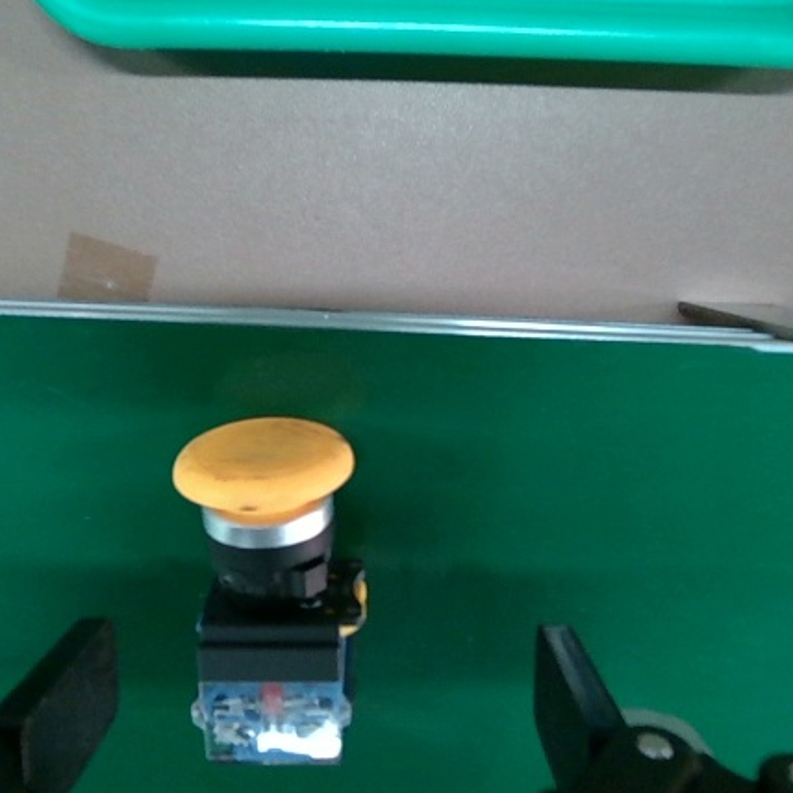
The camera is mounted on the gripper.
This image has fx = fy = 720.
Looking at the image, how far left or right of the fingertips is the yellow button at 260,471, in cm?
left: 1.5 centimetres
